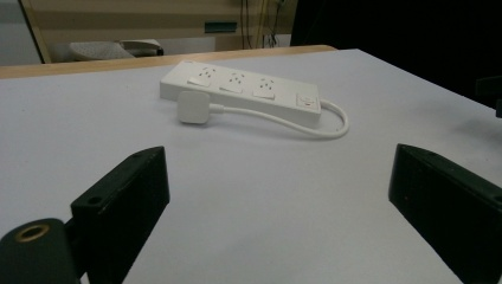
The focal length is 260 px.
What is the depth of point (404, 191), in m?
0.090
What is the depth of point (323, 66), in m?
0.529
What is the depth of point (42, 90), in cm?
32.5
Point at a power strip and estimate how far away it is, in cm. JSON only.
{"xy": [283, 97], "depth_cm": 34.2}
